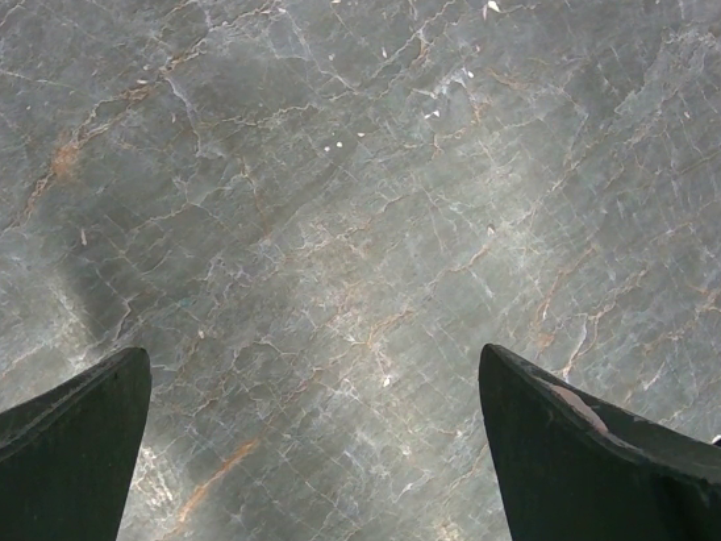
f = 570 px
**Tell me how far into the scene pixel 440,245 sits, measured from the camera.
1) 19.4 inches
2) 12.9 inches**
2

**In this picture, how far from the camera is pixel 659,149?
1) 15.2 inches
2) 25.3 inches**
1

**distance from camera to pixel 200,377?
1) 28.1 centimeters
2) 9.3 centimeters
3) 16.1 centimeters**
1

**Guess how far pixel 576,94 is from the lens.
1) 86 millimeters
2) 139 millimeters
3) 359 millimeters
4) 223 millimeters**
3

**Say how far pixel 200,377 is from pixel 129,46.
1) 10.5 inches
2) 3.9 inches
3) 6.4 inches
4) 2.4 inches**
3

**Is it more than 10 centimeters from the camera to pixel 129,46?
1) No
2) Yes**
2

